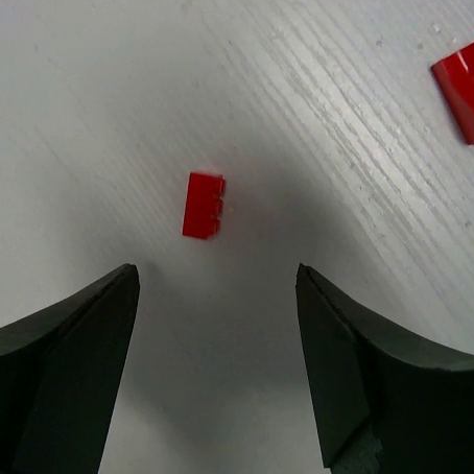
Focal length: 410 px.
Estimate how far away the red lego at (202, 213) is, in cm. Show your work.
Physical span ≈ 2.4 cm
Edges: (199, 238), (208, 174)
Span in pixels = √((208 - 199)² + (238 - 174)²) = 65 px
Depth = focal length · physical span / span in pixels = 410 · 2.4 / 65 = 15.1 cm
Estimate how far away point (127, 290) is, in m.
0.13
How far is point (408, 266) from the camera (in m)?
0.16
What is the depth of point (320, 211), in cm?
15.8
